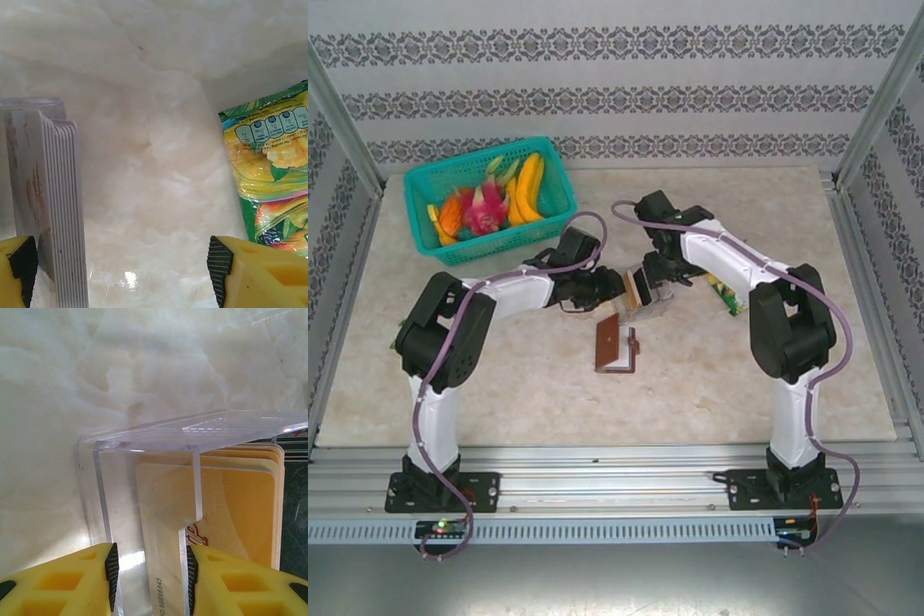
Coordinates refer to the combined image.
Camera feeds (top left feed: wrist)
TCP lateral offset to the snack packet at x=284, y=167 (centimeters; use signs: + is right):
9.4
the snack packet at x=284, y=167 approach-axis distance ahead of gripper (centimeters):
6.4
